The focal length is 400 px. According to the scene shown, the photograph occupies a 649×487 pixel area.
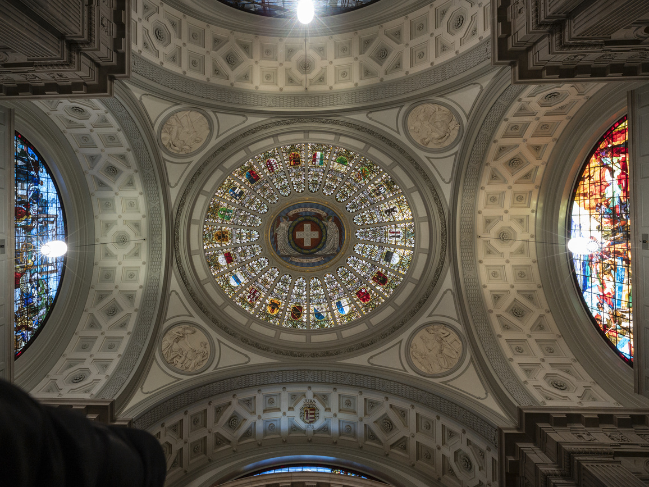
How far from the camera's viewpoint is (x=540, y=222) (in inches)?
583

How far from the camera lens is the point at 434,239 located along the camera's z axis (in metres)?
15.4

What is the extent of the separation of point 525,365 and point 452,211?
6.00 m

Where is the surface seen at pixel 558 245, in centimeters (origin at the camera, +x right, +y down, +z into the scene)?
(854, 8, 1444)

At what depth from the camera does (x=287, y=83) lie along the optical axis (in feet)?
48.8

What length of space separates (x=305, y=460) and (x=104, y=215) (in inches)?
474

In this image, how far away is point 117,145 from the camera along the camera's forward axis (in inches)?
563

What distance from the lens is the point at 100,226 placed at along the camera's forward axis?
51.3 feet

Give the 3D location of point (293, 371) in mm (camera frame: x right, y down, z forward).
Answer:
(-1198, 4929, 15514)

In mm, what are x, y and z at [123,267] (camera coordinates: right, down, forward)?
(-7884, 921, 15823)

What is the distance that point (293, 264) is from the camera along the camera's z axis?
17414 millimetres

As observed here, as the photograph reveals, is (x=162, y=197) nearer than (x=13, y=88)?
No

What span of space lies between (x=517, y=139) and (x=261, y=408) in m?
13.6

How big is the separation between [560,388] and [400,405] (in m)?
5.35

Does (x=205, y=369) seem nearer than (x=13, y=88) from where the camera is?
No

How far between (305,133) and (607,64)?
9648 mm

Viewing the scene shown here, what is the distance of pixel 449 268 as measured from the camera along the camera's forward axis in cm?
1525

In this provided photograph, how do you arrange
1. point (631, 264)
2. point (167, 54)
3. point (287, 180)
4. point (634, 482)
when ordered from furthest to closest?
1. point (287, 180)
2. point (167, 54)
3. point (631, 264)
4. point (634, 482)

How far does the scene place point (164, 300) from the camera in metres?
15.5

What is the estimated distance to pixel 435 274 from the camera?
15457 mm

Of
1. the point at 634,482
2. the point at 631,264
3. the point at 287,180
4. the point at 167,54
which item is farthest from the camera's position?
the point at 287,180

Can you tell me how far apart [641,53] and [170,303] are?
15.9 metres

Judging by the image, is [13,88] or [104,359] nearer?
[13,88]
